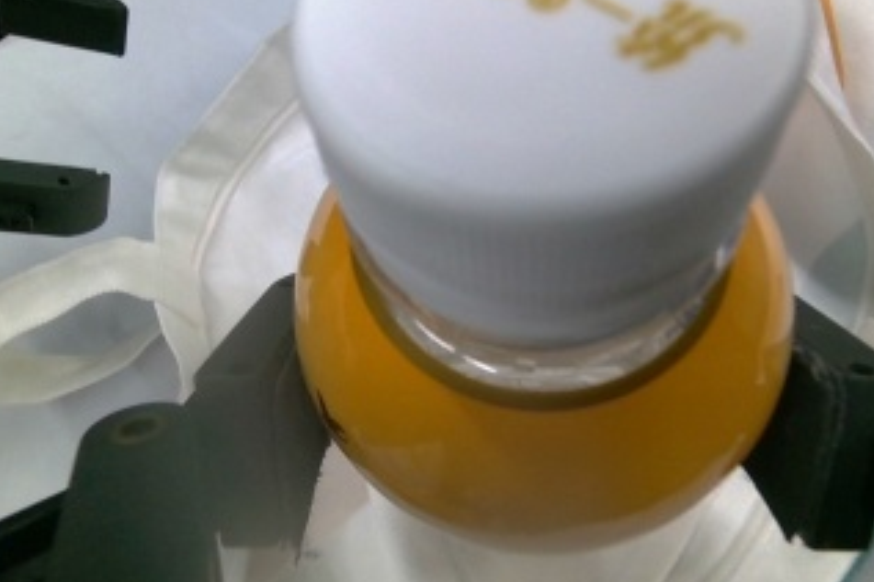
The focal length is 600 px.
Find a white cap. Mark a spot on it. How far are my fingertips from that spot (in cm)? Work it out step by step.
Where the fingertips would meet: pixel (512, 304), depth ≈ 11.2 cm
White cap: pixel (552, 81), depth ≈ 4.2 cm
Ahead = object depth − fingertip depth = 4.2 − 11.2 = -7.0 cm
Right of the fingertips ≈ -0.3 cm
Down from the fingertips ≈ -2.0 cm
Total distance = √(ahead² + right² + down²) = √((-7.0)² + (-0.3)² + (-2.0)²) = 7.3 cm
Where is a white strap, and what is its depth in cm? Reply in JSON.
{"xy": [122, 266], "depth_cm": 20.3}
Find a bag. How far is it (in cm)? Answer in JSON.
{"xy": [241, 180], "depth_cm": 25.5}
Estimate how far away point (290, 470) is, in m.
0.08
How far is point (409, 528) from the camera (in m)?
0.19
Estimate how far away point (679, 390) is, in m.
0.07
